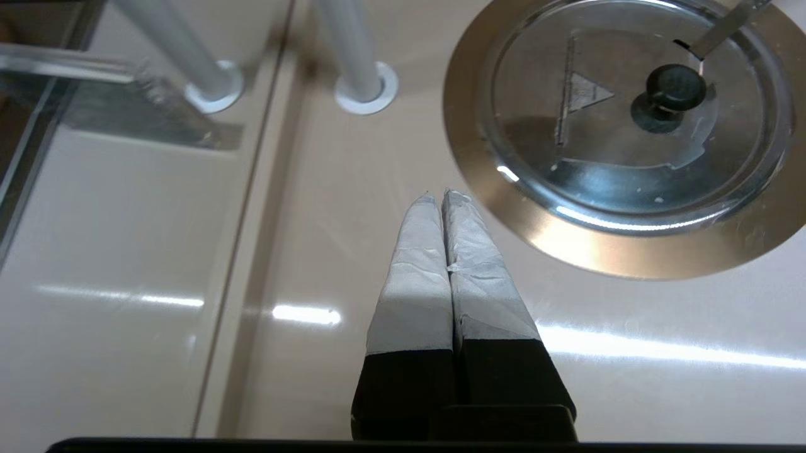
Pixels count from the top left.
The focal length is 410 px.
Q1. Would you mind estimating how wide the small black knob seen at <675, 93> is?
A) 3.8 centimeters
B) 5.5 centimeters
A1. A)

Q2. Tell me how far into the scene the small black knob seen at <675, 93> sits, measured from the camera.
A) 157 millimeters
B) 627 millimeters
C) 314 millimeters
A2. C)

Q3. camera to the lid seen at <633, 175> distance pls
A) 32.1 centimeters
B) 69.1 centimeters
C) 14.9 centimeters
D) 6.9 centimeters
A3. A)

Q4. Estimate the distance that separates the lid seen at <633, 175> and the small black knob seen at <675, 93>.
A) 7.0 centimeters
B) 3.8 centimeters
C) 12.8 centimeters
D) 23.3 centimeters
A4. A)

